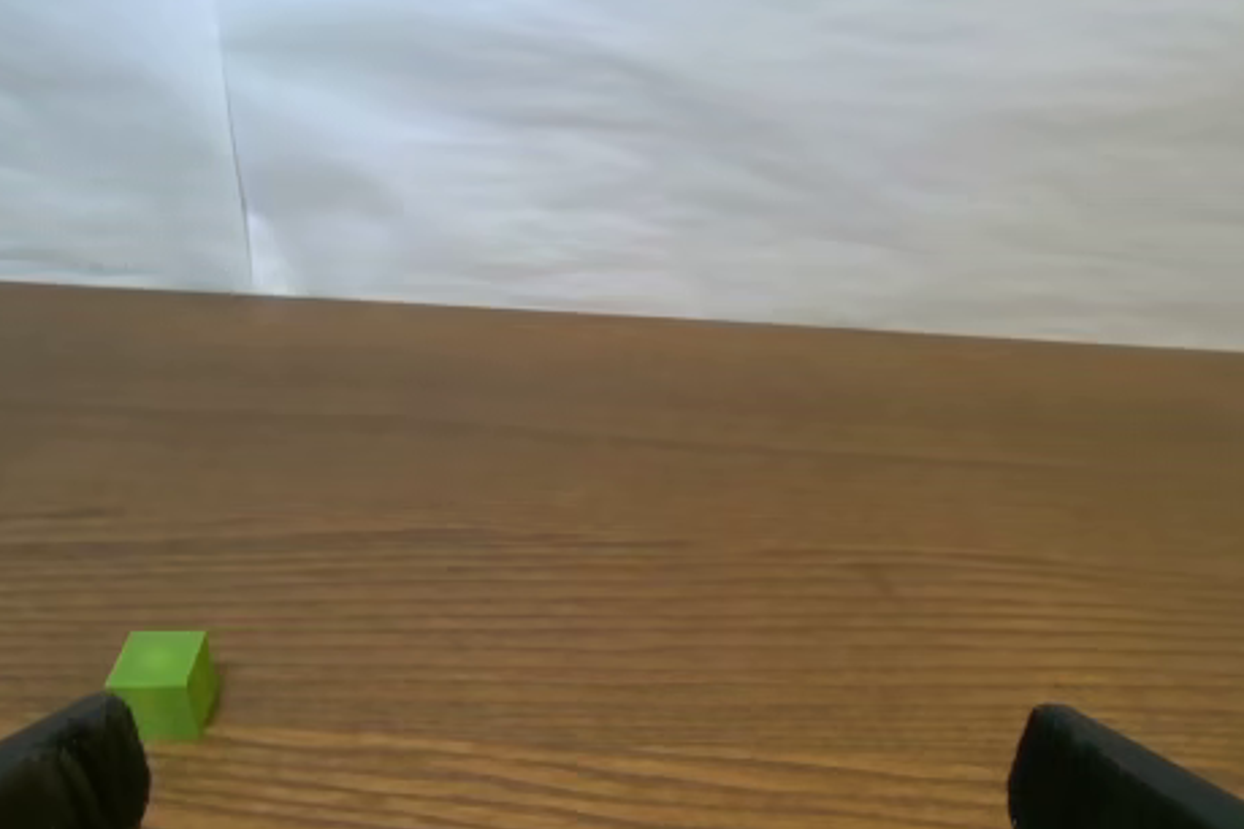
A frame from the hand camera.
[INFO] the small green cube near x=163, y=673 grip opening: 3.4 centimetres
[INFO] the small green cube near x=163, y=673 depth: 29.3 centimetres
